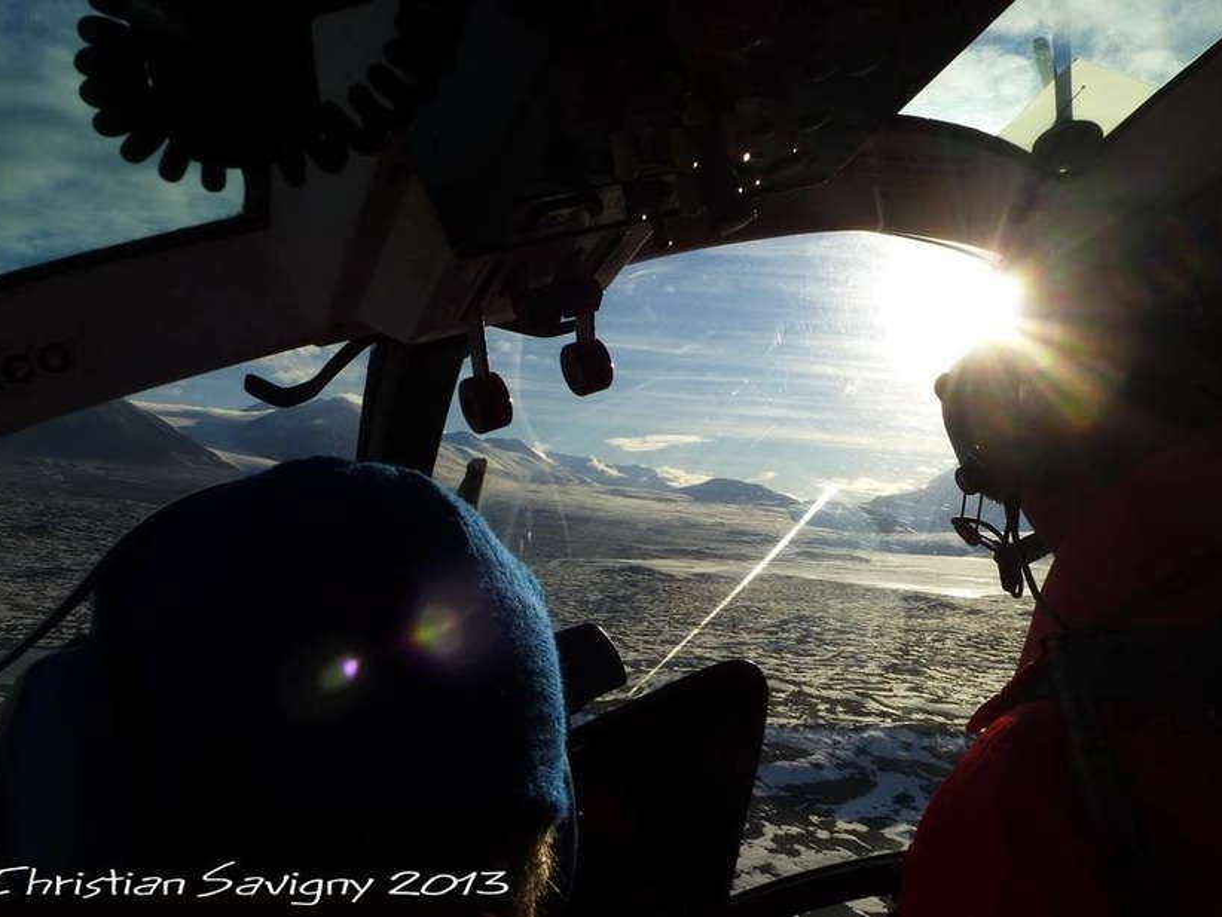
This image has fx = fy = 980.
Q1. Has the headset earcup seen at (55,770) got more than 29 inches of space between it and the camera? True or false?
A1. false

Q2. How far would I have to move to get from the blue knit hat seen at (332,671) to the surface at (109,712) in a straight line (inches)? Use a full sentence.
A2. The real-world distance between the blue knit hat seen at (332,671) and the surface at (109,712) is approximately 3.3 inches.

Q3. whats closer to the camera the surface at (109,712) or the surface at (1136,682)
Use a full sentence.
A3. Looking at the surface at (109,712) and the surface at (1136,682), what sits nearer the lens is the surface at (109,712).

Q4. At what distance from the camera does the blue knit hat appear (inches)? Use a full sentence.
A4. Relative to the camera, the blue knit hat sits at a depth of 14.9 inches.

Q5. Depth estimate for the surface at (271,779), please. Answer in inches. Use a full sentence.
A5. Seen from the camera, the surface at (271,779) lies at a depth of 14.4 inches.

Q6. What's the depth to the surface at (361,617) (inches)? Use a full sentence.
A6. The distance between the lens and the surface at (361,617) is 15.3 inches.

